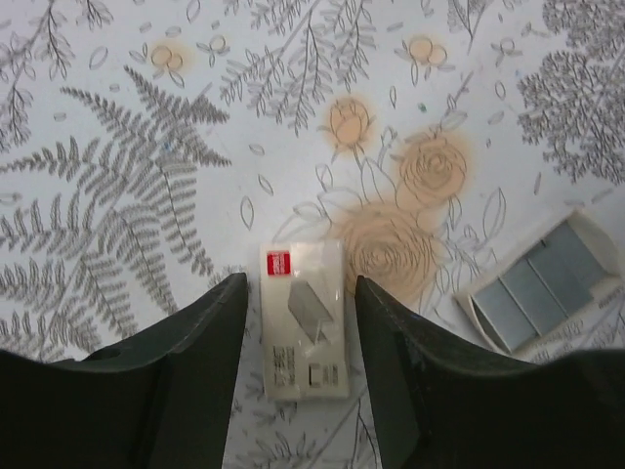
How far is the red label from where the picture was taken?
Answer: ~5.5 inches.
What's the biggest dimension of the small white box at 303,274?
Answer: ~2.2 inches.
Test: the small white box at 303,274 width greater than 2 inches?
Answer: No.
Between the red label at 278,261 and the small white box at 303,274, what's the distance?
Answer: ~0.4 inches.
